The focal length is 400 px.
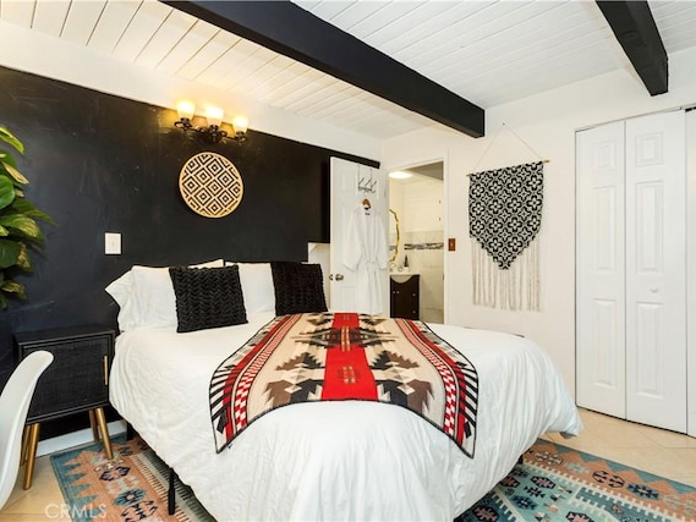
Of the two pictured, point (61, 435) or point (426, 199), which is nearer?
point (61, 435)

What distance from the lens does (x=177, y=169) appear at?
2927 mm

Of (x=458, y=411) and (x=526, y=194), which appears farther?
(x=526, y=194)

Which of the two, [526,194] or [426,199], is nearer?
[526,194]

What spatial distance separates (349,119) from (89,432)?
126 inches

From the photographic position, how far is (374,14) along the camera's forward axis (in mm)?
2125

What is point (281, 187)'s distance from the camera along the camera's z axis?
3.56 meters

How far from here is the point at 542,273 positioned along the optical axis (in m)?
3.18

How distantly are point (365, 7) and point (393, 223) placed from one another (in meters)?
4.19

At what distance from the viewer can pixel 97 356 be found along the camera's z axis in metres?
2.26

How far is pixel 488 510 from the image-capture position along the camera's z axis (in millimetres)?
1751

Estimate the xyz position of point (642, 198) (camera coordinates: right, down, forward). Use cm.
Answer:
(204, -43, 271)

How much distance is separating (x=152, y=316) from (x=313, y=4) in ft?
6.53

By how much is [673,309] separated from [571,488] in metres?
1.49

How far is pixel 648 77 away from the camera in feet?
7.81

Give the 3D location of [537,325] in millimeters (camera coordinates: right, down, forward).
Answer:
(1557, 532, 3224)

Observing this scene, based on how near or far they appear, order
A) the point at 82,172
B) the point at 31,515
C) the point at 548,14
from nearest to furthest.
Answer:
the point at 31,515, the point at 548,14, the point at 82,172

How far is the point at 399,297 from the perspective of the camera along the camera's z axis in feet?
17.5

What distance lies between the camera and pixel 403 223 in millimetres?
6215

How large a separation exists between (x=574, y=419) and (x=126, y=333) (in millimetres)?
2560

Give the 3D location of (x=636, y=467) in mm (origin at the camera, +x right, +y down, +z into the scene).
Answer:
(1575, 1127, 2136)

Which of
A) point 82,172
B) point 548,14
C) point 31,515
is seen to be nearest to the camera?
point 31,515

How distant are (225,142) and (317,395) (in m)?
2.52
